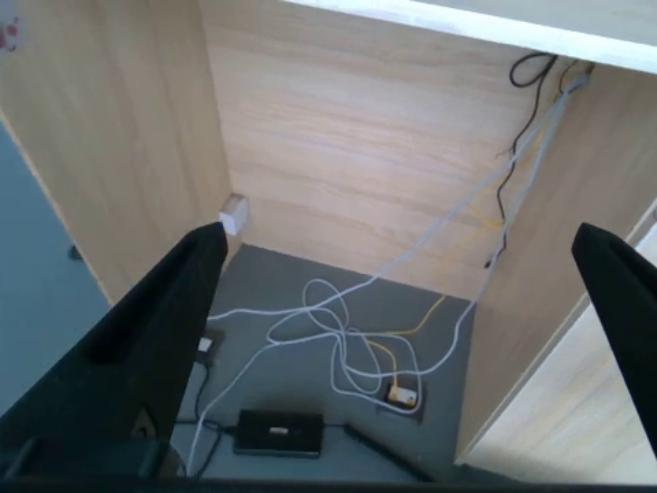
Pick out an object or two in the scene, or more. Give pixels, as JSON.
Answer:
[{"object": "floor cables", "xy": [345, 341]}]

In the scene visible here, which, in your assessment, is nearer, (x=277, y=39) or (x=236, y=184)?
(x=277, y=39)

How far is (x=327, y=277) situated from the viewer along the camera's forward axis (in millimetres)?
1374

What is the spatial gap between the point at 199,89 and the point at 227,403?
2.463 ft

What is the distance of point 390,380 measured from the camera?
1177mm

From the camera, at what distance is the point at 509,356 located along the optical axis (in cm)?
81.9

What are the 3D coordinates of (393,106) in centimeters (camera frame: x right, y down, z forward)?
(14.3, -30.5, 97.1)

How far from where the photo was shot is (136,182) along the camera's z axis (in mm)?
865

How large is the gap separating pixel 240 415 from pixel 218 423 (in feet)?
0.223

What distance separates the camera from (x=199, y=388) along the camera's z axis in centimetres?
117.6

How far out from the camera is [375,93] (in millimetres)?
966

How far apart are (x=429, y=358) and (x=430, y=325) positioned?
0.337 ft

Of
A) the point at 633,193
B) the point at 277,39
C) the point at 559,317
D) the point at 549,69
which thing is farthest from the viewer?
the point at 277,39

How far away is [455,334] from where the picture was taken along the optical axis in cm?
125.7

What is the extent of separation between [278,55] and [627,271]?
0.980 meters

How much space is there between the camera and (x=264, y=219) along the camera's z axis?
1.338 meters

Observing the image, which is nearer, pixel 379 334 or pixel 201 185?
pixel 201 185

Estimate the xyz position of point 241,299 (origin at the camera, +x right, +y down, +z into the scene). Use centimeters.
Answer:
(-24.8, 15.4, 132.5)
